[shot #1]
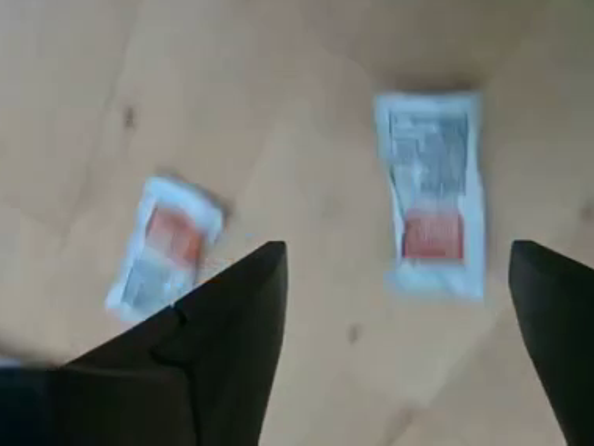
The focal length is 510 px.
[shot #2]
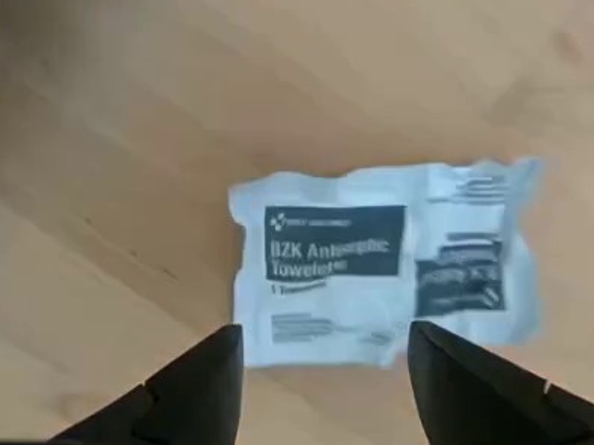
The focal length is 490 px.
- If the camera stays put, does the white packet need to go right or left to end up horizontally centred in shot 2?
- left
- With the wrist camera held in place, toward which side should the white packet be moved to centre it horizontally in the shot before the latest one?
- left
